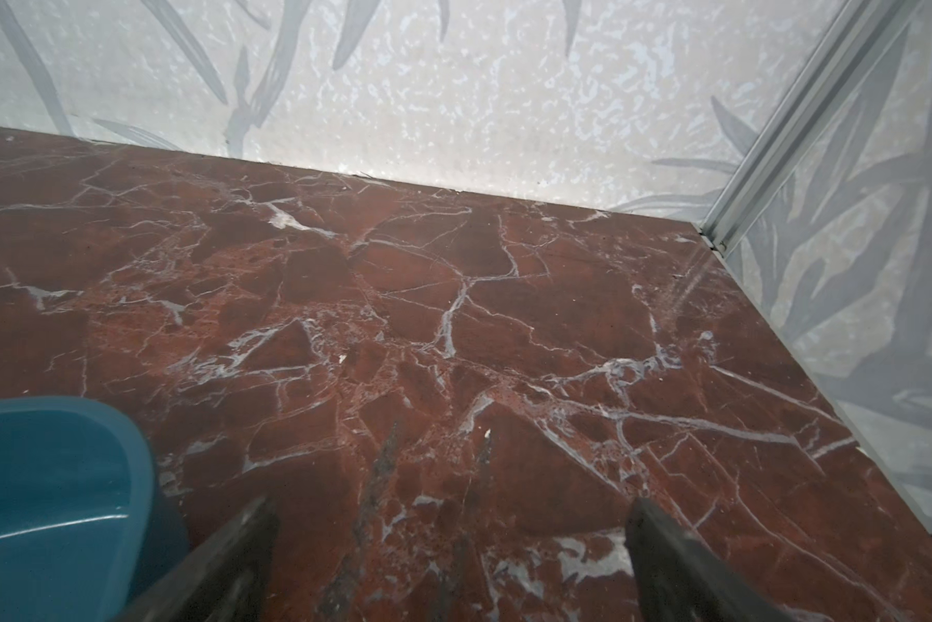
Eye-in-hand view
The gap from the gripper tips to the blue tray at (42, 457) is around 148 mm.
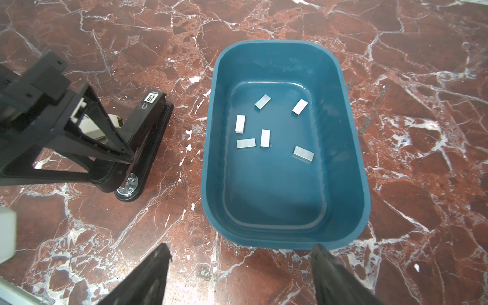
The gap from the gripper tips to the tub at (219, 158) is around 142 mm.
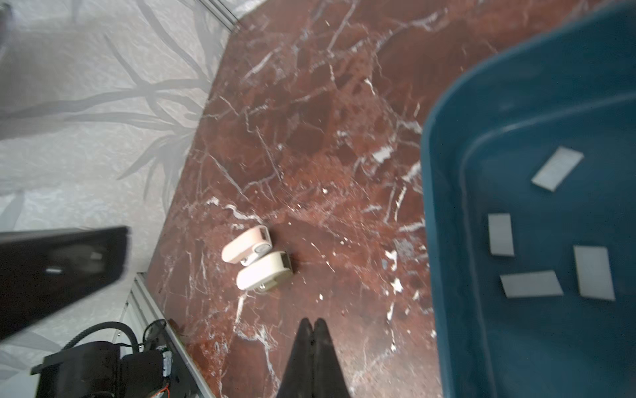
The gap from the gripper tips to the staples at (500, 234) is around 153 mm.
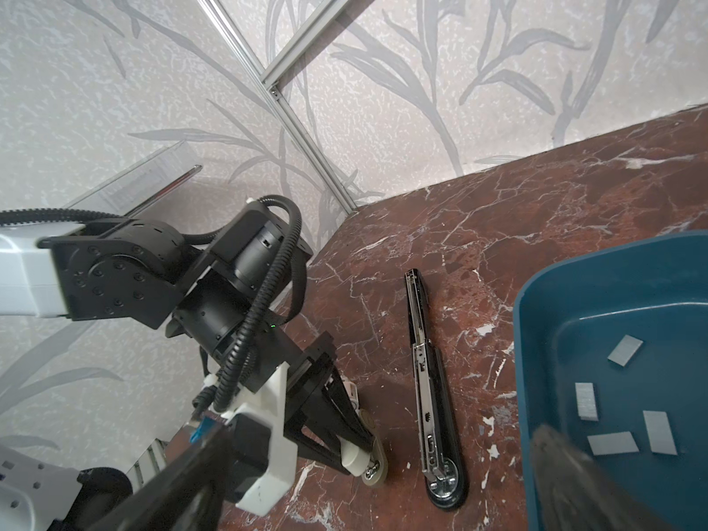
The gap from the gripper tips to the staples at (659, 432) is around 227 mm.
